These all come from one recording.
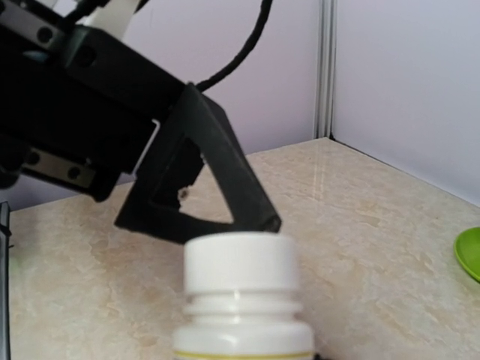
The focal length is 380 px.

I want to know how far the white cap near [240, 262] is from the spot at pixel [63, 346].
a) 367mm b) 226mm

a)

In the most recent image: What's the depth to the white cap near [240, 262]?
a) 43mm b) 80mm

b)

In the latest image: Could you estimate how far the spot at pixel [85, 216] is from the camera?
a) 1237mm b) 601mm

b)

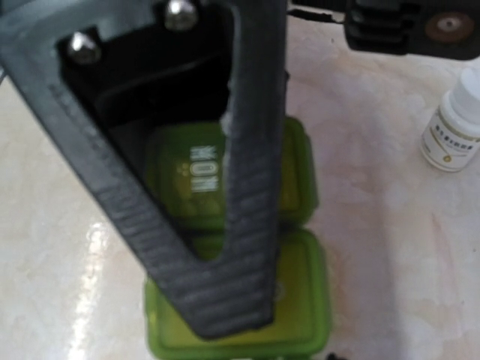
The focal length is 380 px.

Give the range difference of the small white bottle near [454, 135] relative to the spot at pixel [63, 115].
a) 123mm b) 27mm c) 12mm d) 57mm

a)

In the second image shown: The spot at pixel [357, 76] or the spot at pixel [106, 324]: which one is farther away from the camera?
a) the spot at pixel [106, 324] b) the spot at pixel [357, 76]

b)

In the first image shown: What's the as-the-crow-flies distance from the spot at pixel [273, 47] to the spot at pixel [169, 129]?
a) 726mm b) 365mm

a)

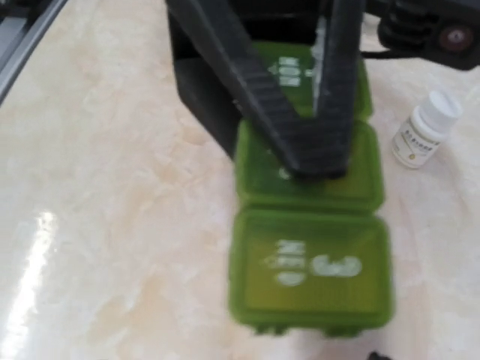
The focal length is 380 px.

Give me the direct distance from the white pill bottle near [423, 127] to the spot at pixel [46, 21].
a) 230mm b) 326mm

b)

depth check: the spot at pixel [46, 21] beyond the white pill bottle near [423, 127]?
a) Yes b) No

a)

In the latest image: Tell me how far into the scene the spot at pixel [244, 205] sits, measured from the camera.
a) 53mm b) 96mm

b)

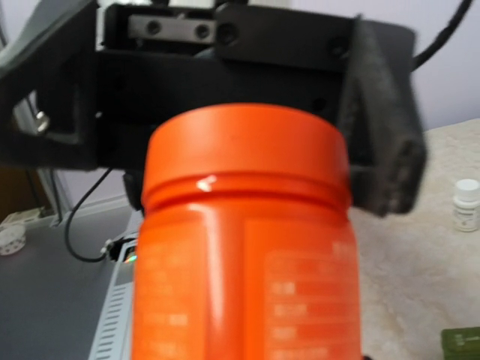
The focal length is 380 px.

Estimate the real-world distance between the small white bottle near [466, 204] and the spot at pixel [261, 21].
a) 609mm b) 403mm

b)

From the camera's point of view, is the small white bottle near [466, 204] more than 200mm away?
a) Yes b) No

a)

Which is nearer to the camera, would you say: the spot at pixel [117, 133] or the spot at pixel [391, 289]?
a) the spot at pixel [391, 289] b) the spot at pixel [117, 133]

b)

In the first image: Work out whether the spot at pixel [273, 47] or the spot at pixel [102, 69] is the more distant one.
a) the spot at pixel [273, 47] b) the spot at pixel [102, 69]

a)

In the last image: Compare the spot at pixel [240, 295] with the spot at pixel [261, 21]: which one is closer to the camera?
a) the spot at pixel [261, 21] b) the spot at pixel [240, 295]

b)

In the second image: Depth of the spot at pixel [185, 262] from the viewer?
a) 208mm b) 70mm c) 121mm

b)

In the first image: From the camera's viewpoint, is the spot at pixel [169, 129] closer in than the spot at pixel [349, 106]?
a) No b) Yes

b)

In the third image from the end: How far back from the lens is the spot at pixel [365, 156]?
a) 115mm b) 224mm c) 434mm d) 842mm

b)

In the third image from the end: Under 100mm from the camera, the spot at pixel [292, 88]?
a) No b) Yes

a)

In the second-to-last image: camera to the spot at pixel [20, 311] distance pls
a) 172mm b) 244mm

a)

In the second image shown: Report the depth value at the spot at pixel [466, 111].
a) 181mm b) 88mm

a)

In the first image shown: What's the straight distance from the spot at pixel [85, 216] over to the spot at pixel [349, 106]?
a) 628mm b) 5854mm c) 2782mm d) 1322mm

a)

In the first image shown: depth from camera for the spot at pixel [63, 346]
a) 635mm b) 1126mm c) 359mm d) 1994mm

c)

